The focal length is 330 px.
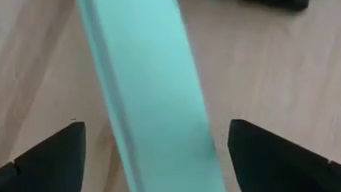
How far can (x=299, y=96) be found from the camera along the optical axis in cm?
16.7

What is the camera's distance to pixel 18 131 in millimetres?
135

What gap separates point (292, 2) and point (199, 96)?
0.09 m

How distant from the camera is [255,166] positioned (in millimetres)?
92

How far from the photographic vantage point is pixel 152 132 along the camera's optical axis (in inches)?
3.99

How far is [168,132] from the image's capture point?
102 millimetres

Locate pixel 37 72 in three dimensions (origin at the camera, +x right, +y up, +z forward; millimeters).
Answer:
(-61, 11, 139)

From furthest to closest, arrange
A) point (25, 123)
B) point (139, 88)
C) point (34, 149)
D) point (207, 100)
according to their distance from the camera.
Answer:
1. point (207, 100)
2. point (25, 123)
3. point (139, 88)
4. point (34, 149)

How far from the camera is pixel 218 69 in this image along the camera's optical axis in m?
0.16

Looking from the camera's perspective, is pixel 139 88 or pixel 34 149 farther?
pixel 139 88

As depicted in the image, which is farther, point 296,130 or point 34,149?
point 296,130

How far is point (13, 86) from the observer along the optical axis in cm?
13.6

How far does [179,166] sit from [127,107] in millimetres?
25

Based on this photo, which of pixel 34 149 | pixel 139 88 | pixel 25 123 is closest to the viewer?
pixel 34 149

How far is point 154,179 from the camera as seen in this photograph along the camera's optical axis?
104mm

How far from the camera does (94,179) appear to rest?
14.0 cm

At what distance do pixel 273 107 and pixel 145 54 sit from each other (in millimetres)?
88

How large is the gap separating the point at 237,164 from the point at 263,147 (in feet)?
0.06

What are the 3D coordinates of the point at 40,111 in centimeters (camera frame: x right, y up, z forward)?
(-5.8, -0.7, 13.8)

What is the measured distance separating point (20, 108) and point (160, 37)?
0.253ft

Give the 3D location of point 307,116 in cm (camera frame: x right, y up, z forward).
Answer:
(6.5, -1.0, 16.7)

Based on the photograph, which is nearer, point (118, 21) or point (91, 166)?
point (118, 21)
